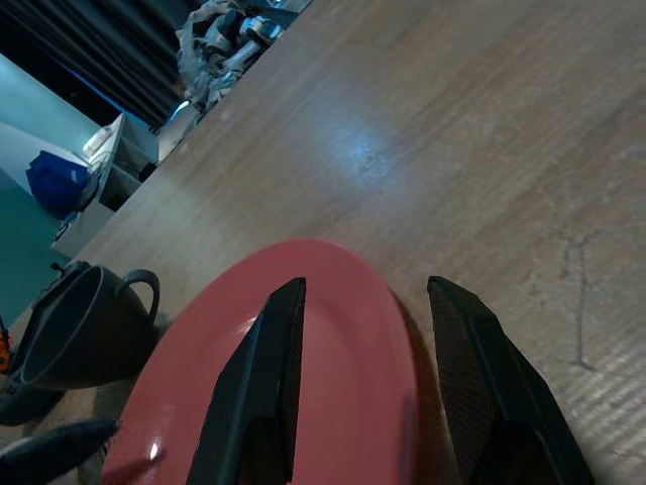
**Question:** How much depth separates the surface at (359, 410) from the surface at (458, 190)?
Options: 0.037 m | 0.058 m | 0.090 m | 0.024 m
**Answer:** 0.037 m

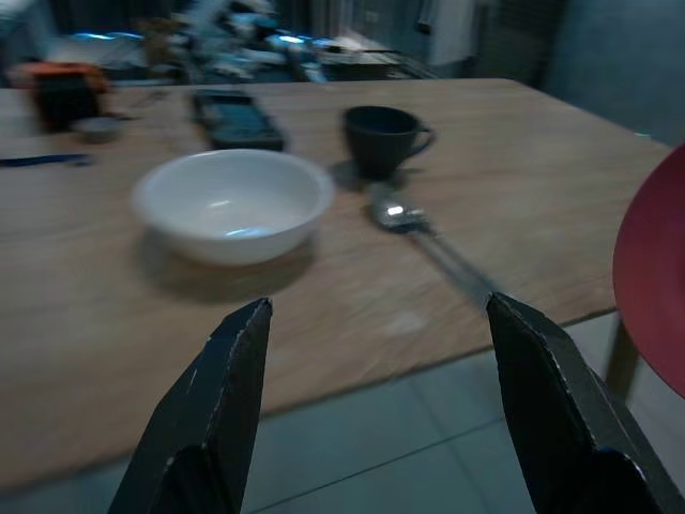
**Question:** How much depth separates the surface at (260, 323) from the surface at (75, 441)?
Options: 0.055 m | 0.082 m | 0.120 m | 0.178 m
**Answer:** 0.120 m

